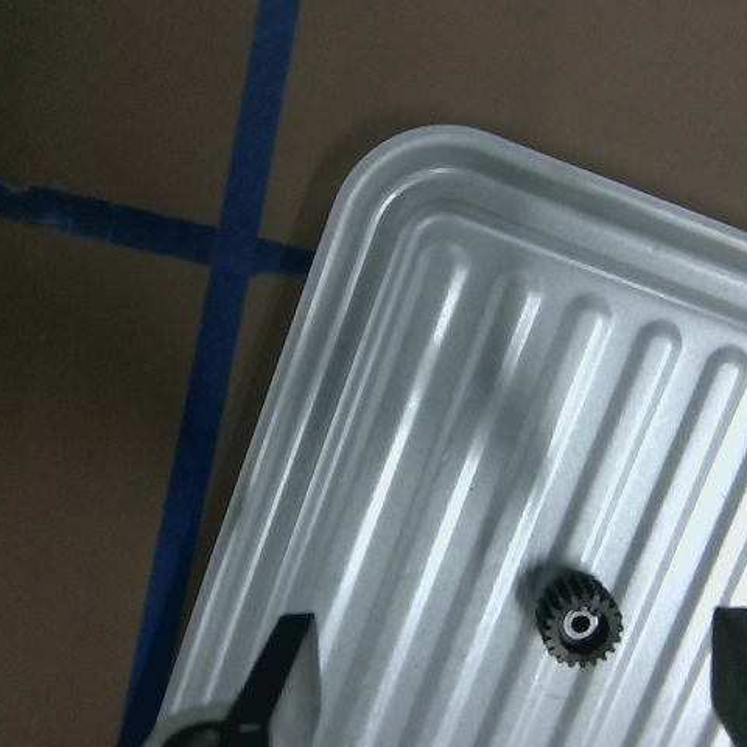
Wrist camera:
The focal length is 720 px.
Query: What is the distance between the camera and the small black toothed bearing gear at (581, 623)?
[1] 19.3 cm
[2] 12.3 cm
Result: 1
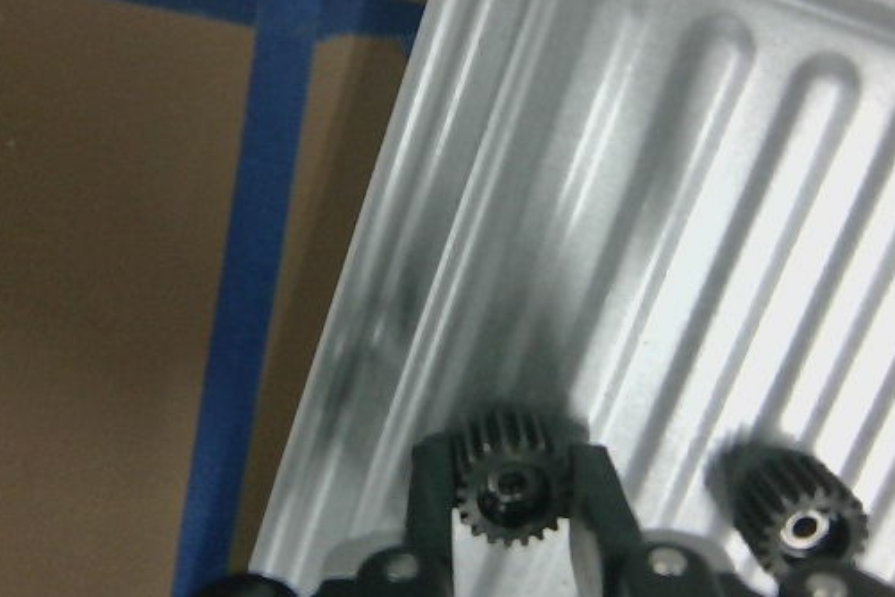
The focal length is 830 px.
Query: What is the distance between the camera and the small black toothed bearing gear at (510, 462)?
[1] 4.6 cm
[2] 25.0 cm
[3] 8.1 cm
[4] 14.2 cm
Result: 4
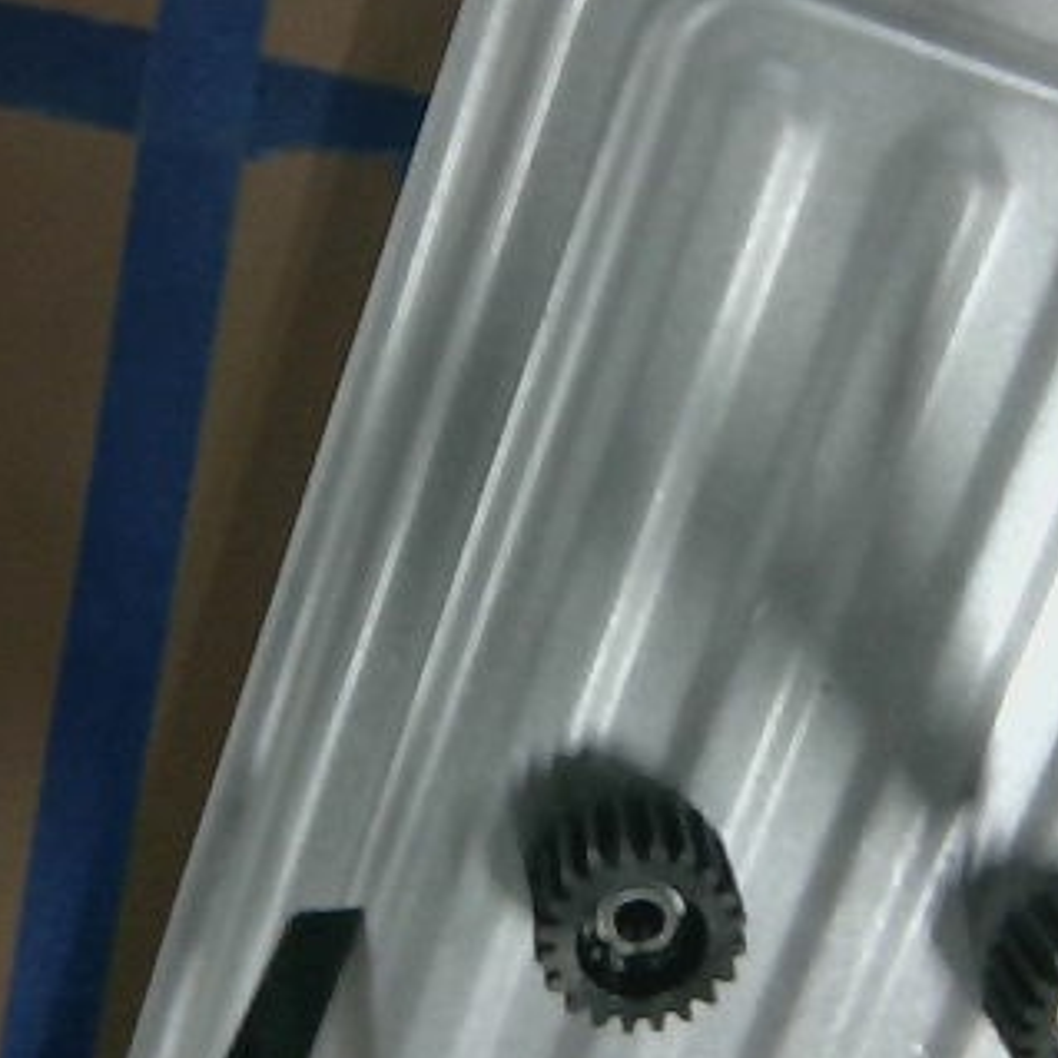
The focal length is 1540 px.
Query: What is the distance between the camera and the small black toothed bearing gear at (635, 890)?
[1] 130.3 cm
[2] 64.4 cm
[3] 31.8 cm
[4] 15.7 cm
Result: 4
